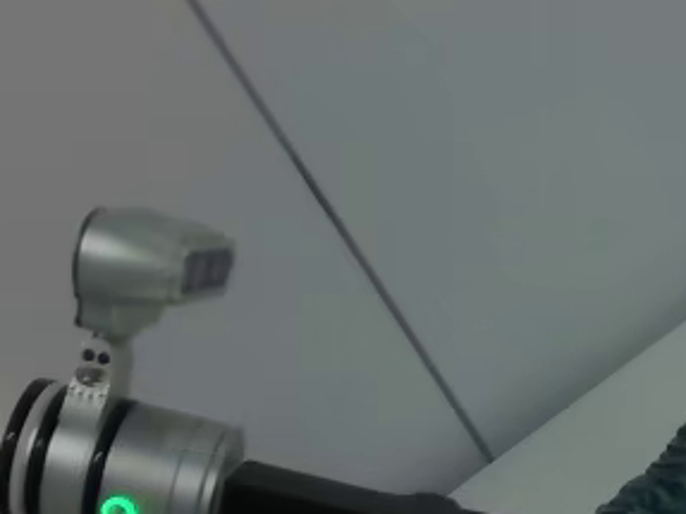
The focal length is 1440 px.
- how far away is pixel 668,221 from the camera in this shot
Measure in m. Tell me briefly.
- Maybe 0.937 metres.
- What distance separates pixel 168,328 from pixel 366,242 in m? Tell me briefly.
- Looks like 0.130 metres.
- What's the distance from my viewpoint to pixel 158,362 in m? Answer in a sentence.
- It's 0.853 metres away.
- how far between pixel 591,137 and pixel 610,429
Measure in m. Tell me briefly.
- 0.201 metres
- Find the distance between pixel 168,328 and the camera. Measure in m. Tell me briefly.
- 0.854 metres or so.
